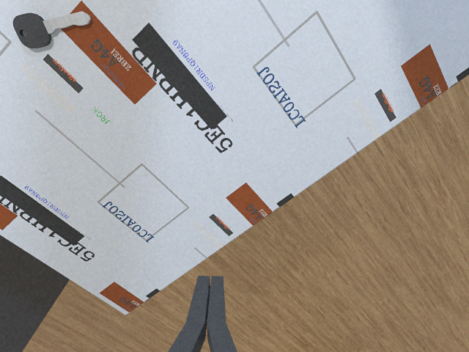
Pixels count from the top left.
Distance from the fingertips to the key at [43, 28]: 0.191 m.
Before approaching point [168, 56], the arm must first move 0.033 m left and 0.110 m up.
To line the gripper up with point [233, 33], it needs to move 0.012 m right.
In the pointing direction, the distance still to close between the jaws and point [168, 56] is 0.099 m.
